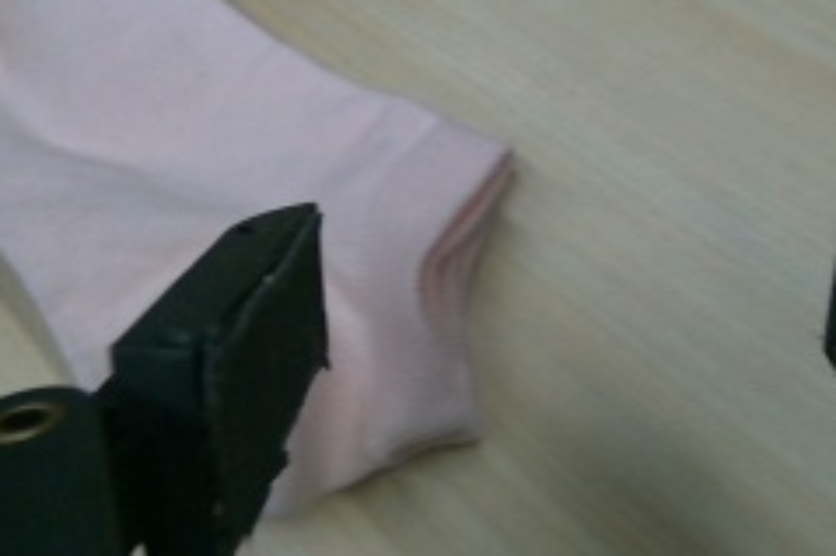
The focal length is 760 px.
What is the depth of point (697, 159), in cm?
17.0
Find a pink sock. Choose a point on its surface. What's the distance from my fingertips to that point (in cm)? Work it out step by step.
Where the fingertips would meet: at (569, 264), depth ≈ 11.2 cm
Pink sock: at (110, 117), depth ≈ 18.4 cm
Ahead = object depth - fingertip depth = 18.4 - 11.2 = 7.2 cm
Right of the fingertips ≈ -10.6 cm
Down from the fingertips ≈ -3.0 cm
Straight-line distance = √(ahead² + right² + down²) = √(7.2² + (-10.6)² + (-3.0)²) = 13.2 cm
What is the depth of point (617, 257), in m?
0.162
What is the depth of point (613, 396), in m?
0.150
